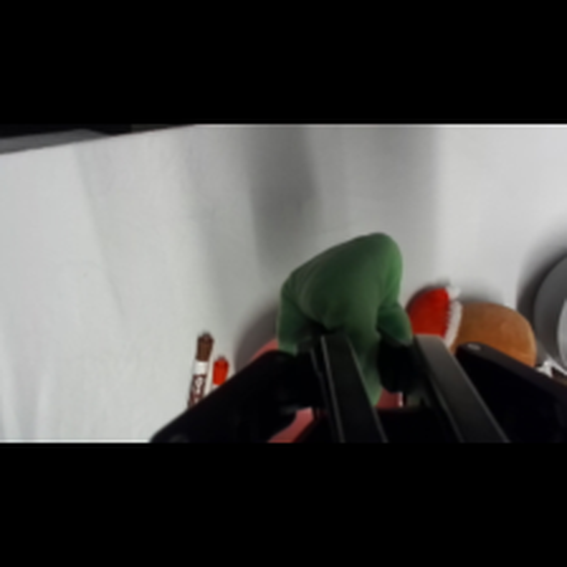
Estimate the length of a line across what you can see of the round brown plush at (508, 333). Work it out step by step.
Real span ≈ 7.3 cm
Opposite edges: (461, 325), (535, 339)
Apparent span = √((535 - 461)² + (339 - 325)²) = 75 px
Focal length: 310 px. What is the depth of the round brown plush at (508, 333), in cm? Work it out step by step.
Distance from the camera = focal length · real span / apparent span = 310 · 7.3 / 75 = 30.2 cm
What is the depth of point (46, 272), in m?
0.336
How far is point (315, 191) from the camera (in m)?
0.330
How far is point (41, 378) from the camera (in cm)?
36.5
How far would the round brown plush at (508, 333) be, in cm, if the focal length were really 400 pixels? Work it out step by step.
Distance from the camera = focal length · real span / apparent span = 400 · 7.3 / 75 = 38.9 cm
